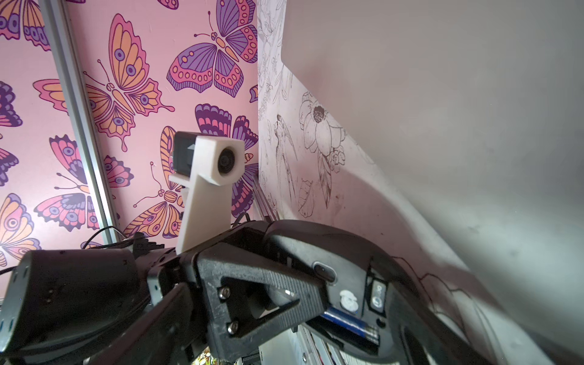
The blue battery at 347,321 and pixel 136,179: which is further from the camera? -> pixel 136,179
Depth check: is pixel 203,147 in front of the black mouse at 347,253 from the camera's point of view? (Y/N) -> N
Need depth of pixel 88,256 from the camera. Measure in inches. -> 5.9 in
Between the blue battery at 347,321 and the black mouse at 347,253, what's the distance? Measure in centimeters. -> 3.4 cm
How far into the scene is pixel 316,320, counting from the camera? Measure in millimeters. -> 120 mm
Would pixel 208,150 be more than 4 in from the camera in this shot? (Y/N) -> Y
